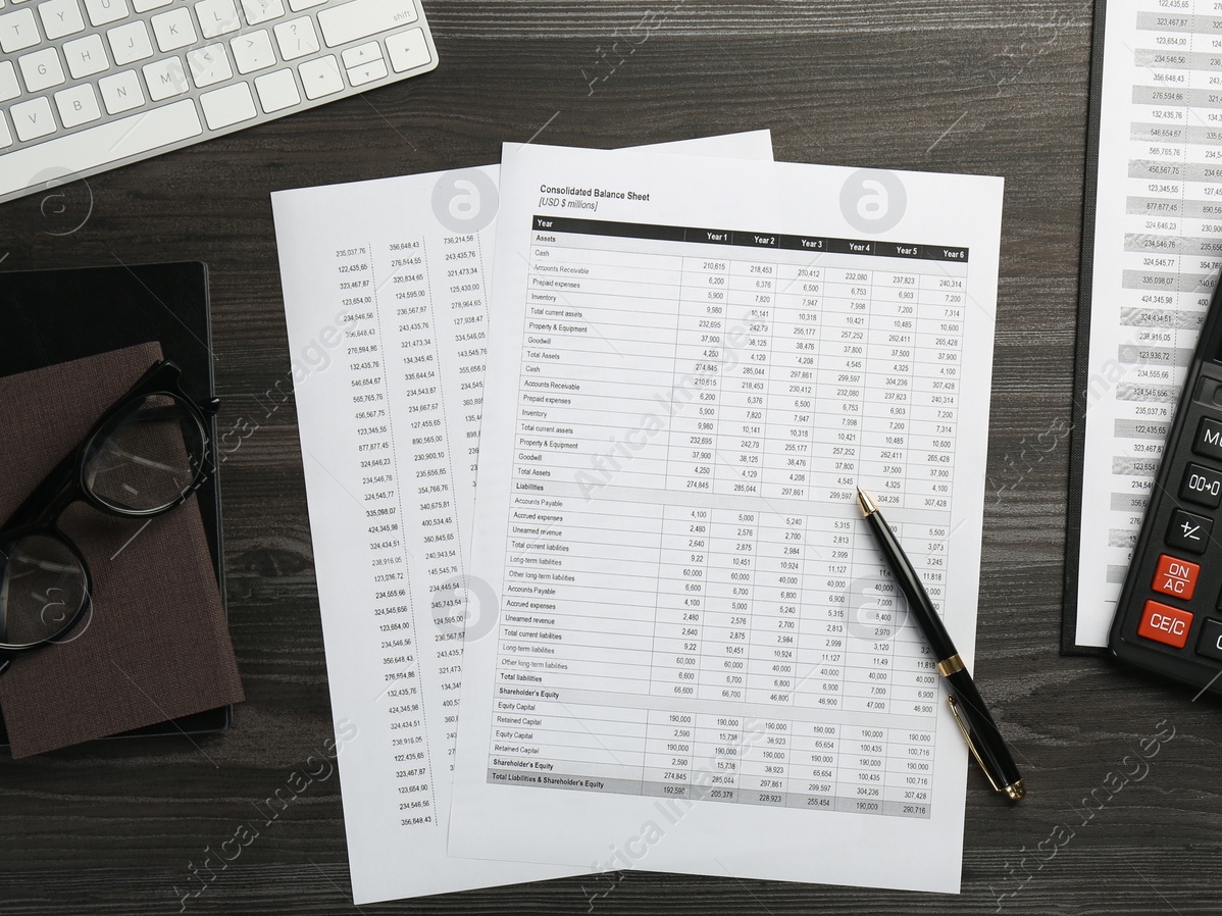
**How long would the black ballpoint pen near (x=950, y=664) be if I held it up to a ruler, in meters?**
0.140 meters

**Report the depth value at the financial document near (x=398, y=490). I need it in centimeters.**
48.7 centimeters

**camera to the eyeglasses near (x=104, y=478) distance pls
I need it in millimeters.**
475 millimeters

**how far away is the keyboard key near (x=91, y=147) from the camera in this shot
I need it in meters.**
0.485 meters

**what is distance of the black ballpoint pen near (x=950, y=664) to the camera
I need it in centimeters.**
47.3 centimeters

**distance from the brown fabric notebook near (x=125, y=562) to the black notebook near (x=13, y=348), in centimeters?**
10.1 centimeters

